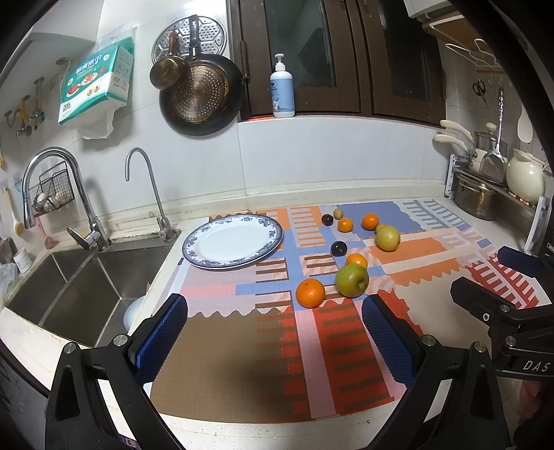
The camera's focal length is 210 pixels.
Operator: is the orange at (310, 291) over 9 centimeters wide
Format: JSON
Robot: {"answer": false}
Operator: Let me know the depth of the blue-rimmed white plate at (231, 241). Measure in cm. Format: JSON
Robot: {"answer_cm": 45.8}
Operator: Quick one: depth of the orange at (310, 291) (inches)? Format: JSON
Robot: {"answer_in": 10.9}
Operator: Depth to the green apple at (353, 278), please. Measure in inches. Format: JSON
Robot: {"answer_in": 10.8}
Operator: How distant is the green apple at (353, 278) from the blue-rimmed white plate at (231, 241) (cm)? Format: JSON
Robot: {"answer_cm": 27.6}
